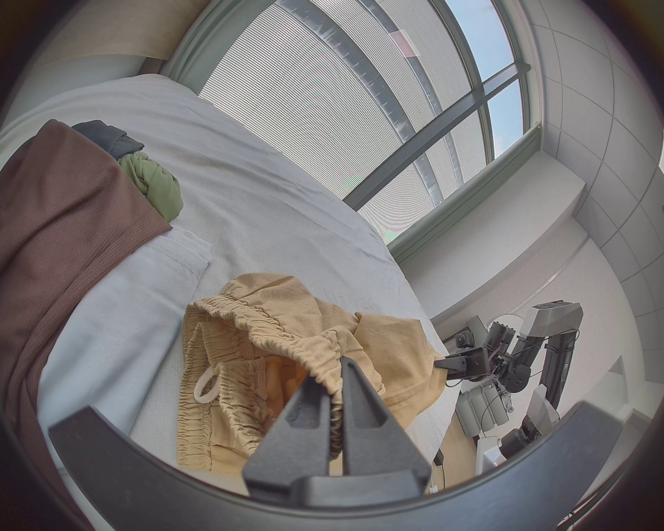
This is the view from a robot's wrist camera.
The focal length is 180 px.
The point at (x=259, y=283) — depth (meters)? about 0.156m
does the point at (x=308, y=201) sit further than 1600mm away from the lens no
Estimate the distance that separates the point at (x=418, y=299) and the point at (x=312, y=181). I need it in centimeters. about 171.7cm
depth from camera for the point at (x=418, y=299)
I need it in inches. about 76.5in
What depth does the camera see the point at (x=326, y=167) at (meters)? about 1.255m
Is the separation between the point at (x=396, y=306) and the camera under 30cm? no
